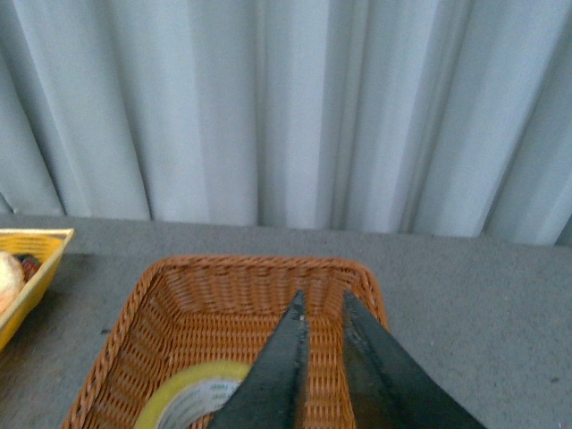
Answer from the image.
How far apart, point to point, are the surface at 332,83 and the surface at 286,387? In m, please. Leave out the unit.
0.441
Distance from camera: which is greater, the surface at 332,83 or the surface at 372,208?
surface at 372,208
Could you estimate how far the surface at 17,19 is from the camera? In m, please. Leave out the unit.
0.421
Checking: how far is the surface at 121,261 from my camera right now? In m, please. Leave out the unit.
0.488
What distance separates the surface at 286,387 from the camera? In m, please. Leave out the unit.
0.065
